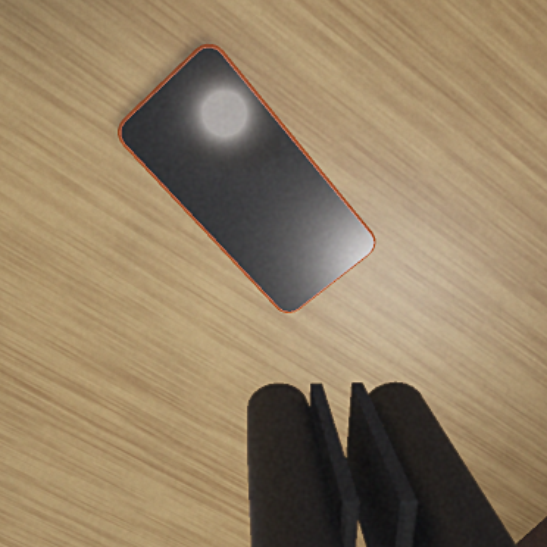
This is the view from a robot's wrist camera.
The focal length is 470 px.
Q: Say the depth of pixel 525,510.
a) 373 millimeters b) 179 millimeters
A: a) 373 millimeters
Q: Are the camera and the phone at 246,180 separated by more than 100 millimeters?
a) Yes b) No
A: a) Yes
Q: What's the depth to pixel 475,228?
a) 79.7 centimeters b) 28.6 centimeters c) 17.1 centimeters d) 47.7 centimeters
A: b) 28.6 centimeters
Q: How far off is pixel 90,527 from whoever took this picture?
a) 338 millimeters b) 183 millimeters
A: a) 338 millimeters
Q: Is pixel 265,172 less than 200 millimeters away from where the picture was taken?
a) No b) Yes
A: a) No
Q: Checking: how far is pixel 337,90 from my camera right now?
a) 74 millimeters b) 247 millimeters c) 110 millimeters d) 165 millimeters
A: b) 247 millimeters
